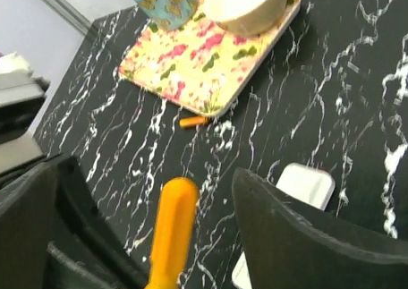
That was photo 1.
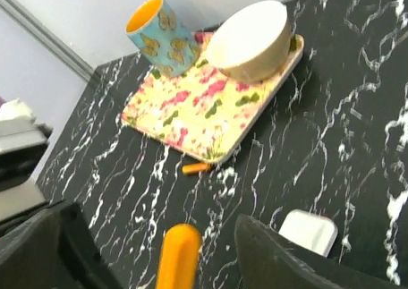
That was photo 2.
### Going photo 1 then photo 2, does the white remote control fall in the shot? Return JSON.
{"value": "yes"}

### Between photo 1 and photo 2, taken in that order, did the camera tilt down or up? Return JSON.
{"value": "up"}

